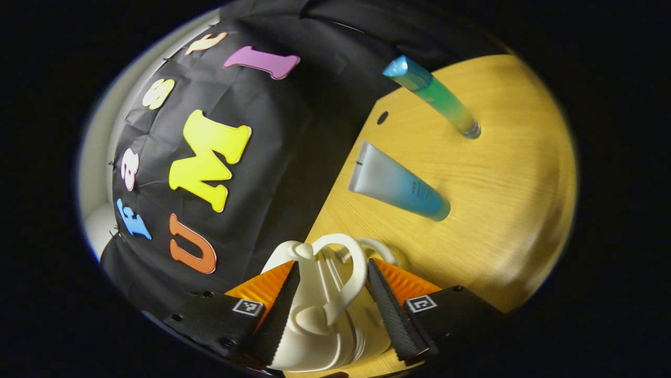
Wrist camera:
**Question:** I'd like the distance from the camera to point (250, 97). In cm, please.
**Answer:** That's 41 cm.

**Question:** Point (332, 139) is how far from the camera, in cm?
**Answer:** Point (332, 139) sits about 54 cm away.

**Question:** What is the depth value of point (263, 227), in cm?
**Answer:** 54 cm or so.

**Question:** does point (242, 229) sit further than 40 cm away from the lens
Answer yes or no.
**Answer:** Yes

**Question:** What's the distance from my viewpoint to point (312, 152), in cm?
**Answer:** I'd estimate 53 cm.

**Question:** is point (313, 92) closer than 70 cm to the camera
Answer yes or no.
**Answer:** Yes

